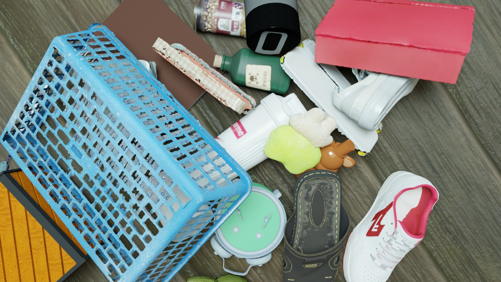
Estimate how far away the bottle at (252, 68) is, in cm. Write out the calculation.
Edges: (213, 62), (290, 80)
Real size across the line of sight ~ 13.6 cm
Size in the image = sqrt((290 - 213)**2 + (80 - 62)**2) = 79 px
Focal length ~ 360 px
Distance = focal length * real size / size in the image = 360 * 13.6 / 79 = 62.0 cm
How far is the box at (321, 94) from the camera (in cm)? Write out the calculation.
Edges: (293, 48), (375, 143)
Real size across the line of sight ~ 21.4 cm
Size in the image = sqrt((375 - 293)**2 + (143 - 48)**2) = 125 px
Distance = focal length * real size / size in the image = 360 * 21.4 / 125 = 61.6 cm
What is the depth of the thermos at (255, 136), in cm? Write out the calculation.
Edges: (231, 157), (300, 100)
Real size across the line of sight ~ 15.1 cm
Size in the image = sqrt((300 - 231)**2 + (157 - 100)**2) = 89 px
Distance = focal length * real size / size in the image = 360 * 15.1 / 89 = 61.1 cm
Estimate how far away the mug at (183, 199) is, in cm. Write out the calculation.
Edges: (196, 170), (195, 233)
Real size across the line of sight ~ 10.7 cm
Size in the image = sqrt((196 - 195)**2 + (233 - 170)**2) = 63 px
Distance = focal length * real size / size in the image = 360 * 10.7 / 63 = 61.1 cm
